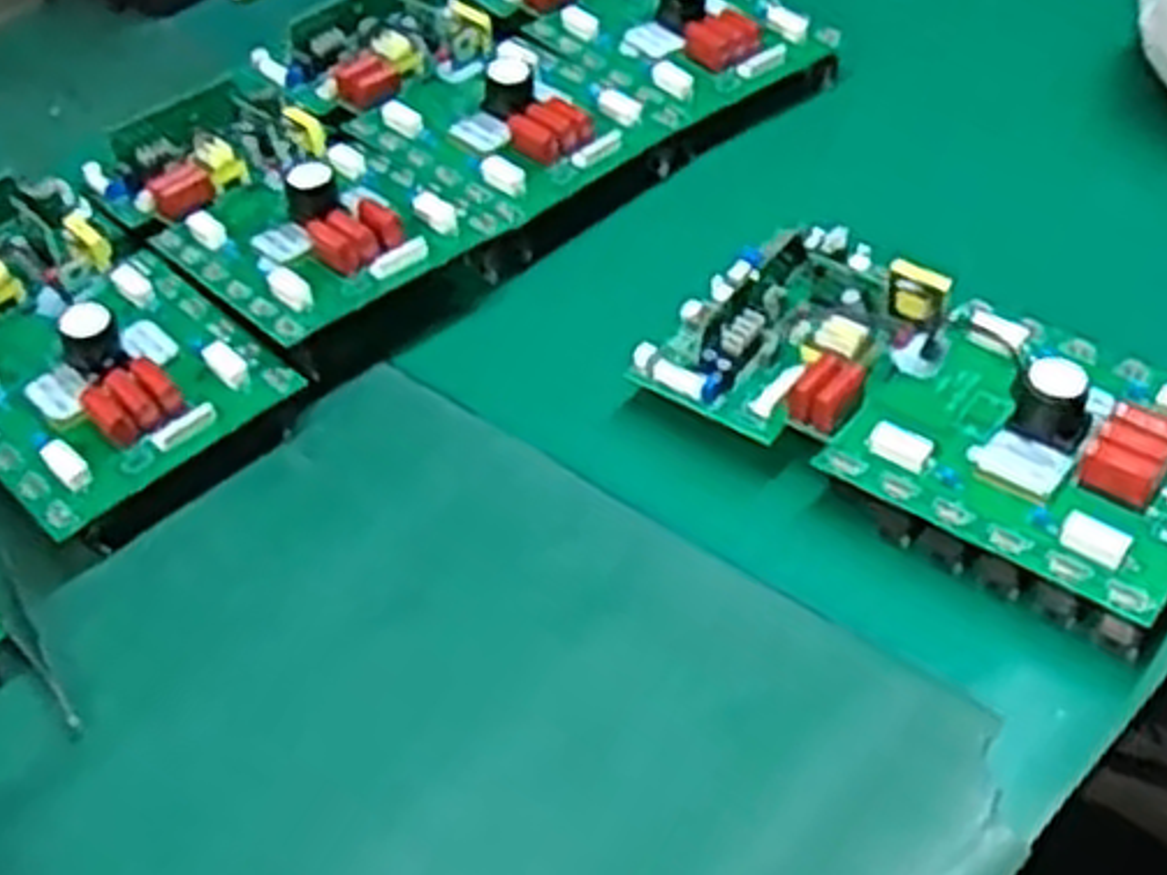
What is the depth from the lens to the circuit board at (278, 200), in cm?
75.0
